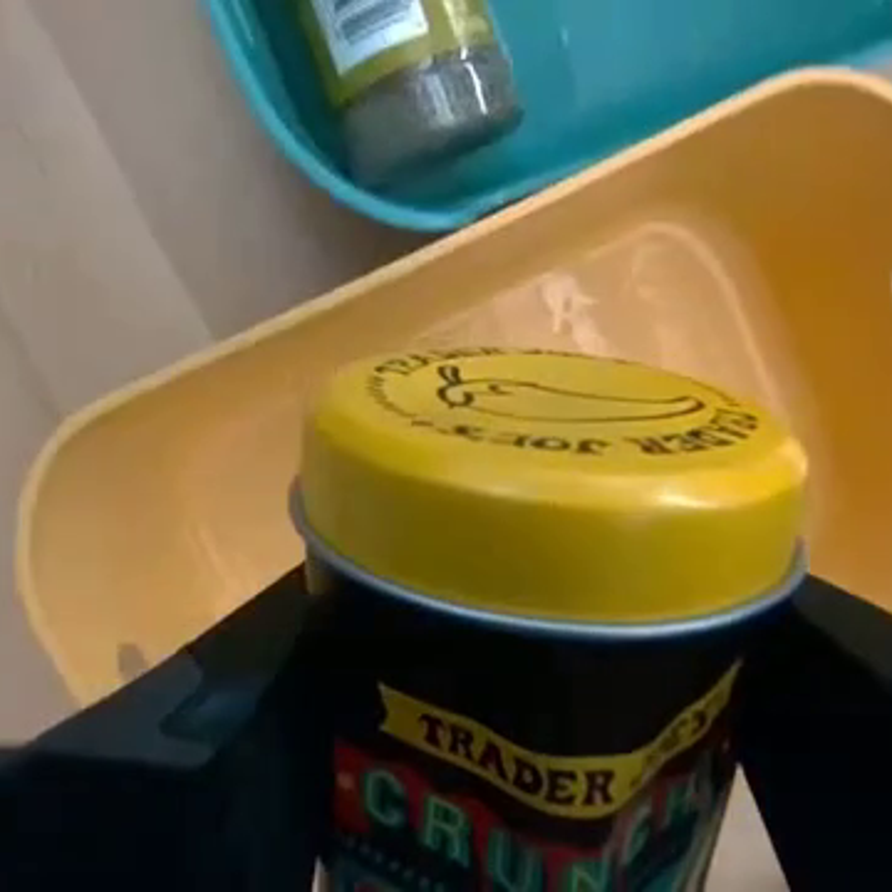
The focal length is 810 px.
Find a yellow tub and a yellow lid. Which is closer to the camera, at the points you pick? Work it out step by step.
Yellow tub: at (709, 261), depth ≈ 22.9 cm
Yellow lid: at (548, 484), depth ≈ 6.3 cm
Compare the depths: 6.3 < 22.9
Closer: yellow lid
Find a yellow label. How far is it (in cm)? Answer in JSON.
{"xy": [583, 789], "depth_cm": 7.1}
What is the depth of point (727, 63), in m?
0.23
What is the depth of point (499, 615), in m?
0.07
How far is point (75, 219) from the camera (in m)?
0.22
